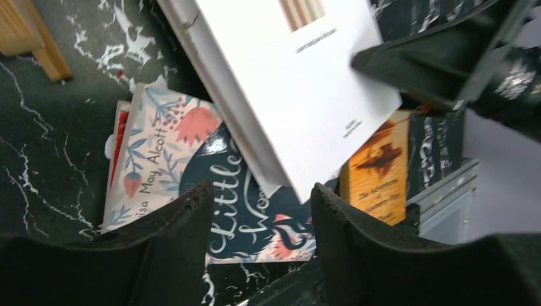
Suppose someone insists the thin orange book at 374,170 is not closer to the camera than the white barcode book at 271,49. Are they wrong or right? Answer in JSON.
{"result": "right"}
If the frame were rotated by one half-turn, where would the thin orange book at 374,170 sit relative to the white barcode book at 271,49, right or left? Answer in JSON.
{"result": "left"}
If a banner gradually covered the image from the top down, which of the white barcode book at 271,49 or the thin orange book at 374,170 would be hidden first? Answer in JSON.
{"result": "the white barcode book"}
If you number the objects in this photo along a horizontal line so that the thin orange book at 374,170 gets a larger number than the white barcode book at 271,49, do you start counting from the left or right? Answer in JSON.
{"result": "left"}
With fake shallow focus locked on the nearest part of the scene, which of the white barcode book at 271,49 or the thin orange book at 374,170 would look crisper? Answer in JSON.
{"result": "the white barcode book"}
